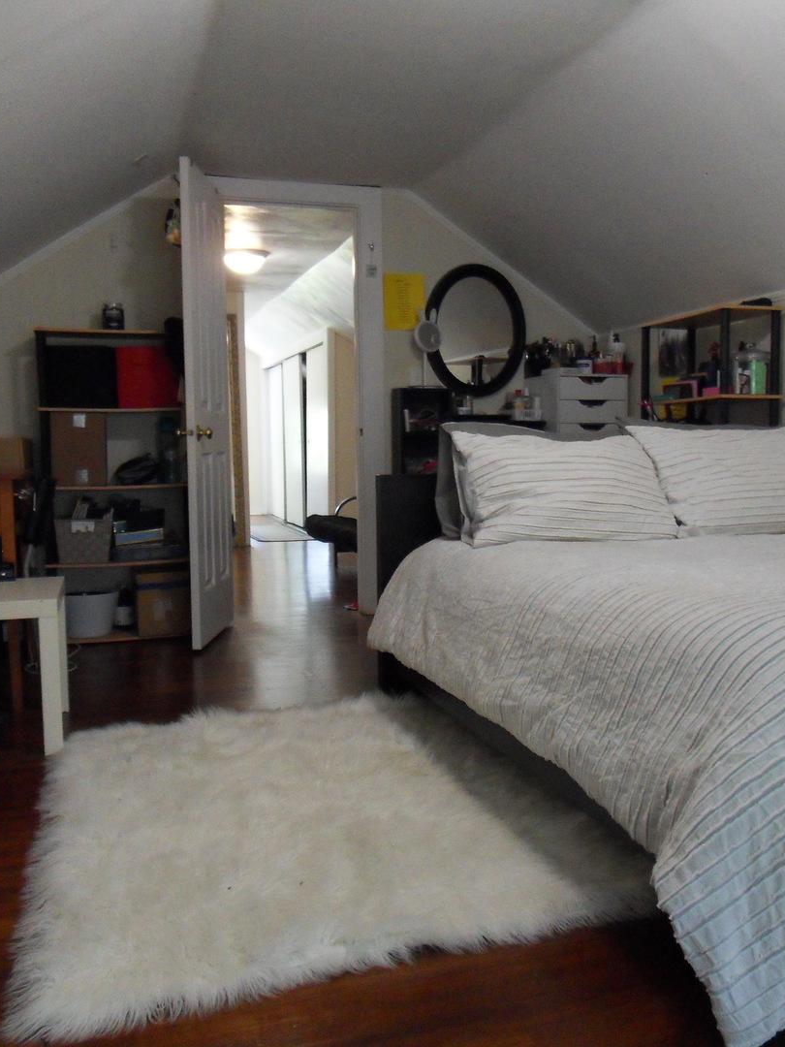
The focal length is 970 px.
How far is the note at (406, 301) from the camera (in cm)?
495.1
